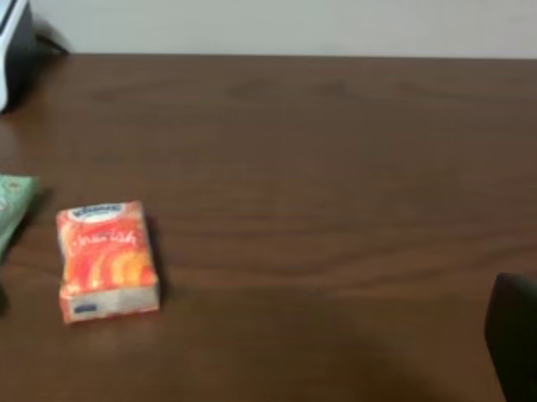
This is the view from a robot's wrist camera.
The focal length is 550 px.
Please work out how wide the packet located at (108, 275) is.
Answer: 47 millimeters
Depth reading at the packet located at (108, 275)?
Answer: 290 millimeters
